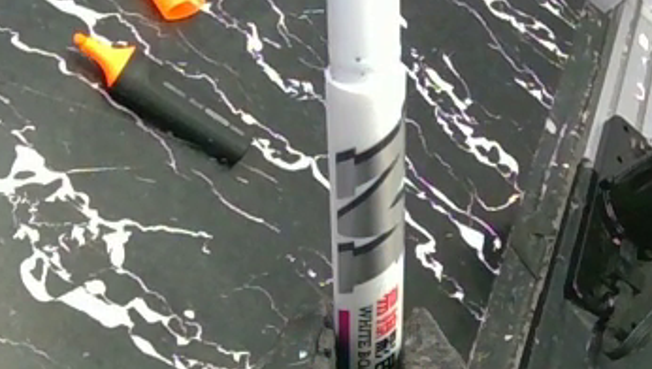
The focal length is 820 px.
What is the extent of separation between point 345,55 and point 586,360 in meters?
0.450

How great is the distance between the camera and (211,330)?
0.376 m

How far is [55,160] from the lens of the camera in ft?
1.244

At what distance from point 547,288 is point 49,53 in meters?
0.322

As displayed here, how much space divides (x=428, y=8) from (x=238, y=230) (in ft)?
0.872

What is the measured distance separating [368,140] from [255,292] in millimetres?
305

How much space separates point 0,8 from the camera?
1.334 ft

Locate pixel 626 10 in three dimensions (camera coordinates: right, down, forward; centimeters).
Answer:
(28.5, -16.5, 75.8)

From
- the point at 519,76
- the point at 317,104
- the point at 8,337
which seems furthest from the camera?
the point at 519,76

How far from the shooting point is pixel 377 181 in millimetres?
103

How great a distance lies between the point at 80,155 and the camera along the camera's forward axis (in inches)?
15.23

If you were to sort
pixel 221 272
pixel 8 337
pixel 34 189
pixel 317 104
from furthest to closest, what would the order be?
pixel 317 104 → pixel 221 272 → pixel 34 189 → pixel 8 337

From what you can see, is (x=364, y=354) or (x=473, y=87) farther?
(x=473, y=87)

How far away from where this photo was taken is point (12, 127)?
14.85 inches

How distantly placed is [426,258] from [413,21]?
0.193 meters

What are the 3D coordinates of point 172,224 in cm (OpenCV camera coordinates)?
(-7.2, 2.0, 39.3)

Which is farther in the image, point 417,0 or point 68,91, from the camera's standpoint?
point 417,0

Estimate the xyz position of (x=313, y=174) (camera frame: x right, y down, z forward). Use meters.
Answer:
(-0.006, -0.005, 0.457)

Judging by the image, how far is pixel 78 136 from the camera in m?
0.392

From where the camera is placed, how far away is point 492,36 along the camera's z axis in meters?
0.619

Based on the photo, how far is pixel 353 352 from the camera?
11.7cm

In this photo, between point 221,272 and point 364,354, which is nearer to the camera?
point 364,354

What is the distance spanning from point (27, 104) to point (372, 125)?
1.057ft
